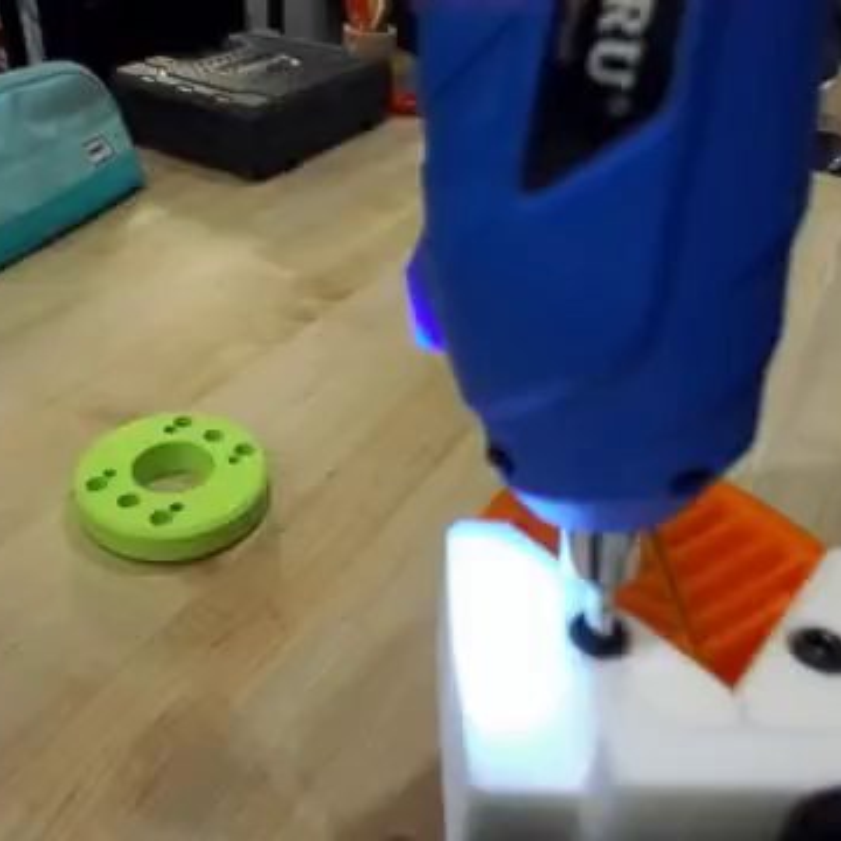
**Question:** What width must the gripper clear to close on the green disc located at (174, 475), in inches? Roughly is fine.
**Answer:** Approximately 3 in

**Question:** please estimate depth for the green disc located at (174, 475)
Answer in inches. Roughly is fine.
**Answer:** Approximately 16 in

